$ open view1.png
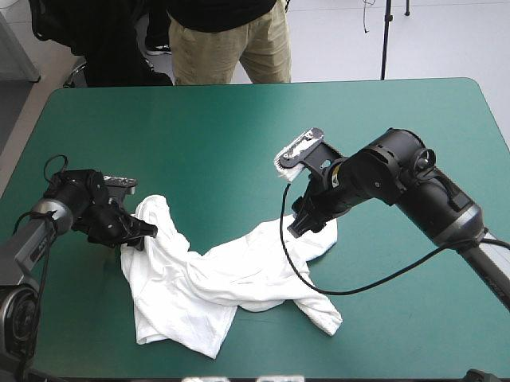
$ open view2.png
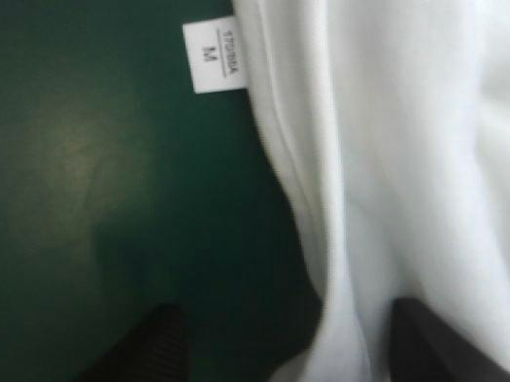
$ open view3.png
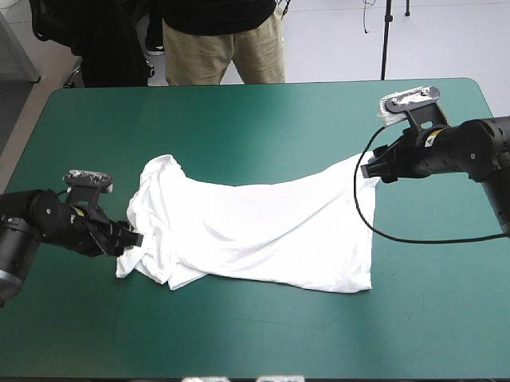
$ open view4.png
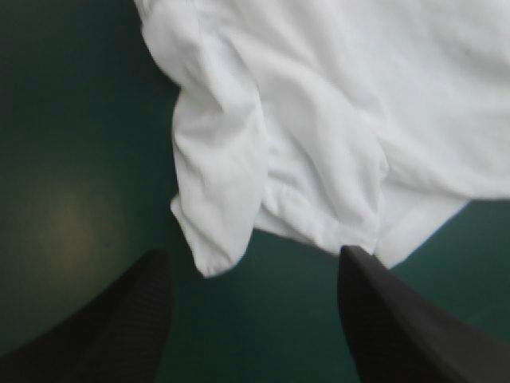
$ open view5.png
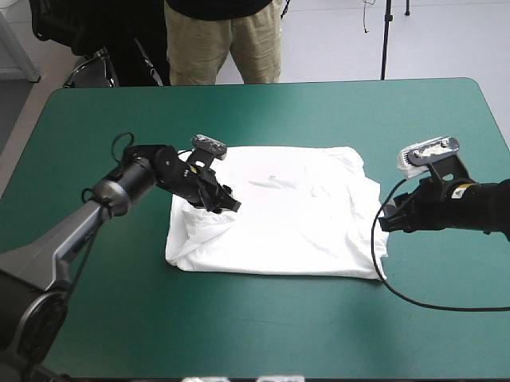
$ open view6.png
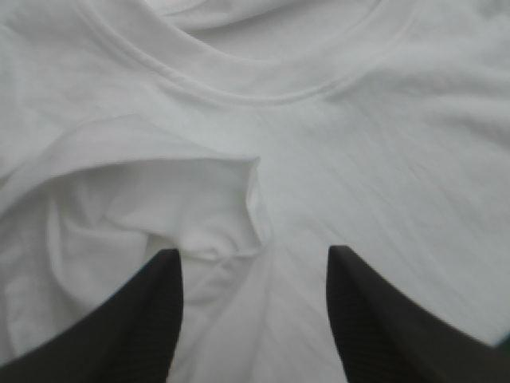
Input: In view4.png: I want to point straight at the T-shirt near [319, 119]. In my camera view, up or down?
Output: up
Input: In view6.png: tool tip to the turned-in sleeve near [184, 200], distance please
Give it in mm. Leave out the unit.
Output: 96
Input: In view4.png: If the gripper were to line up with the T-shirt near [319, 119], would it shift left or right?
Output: right
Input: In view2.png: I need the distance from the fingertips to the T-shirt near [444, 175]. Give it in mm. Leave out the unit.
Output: 53
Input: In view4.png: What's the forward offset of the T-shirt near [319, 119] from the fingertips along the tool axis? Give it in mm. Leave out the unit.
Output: 136
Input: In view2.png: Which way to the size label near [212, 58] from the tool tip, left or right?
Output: left
